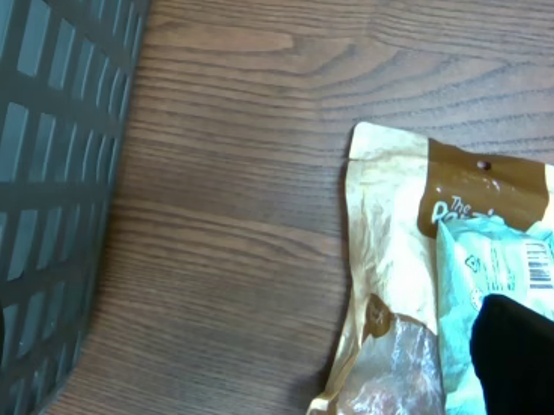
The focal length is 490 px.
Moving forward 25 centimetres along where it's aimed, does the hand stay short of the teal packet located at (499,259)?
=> No.
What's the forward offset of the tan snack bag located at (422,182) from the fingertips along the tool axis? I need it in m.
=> 0.165 metres.
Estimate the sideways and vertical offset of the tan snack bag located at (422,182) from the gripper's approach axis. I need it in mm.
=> It's 109 millimetres to the right and 66 millimetres down.
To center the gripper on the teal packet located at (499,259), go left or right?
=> Should be right.
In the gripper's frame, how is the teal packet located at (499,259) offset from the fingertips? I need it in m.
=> The TCP reaches the teal packet located at (499,259) after a tool-frame translation of 0.138 metres to the right, 0.088 metres down and 0.125 metres forward.
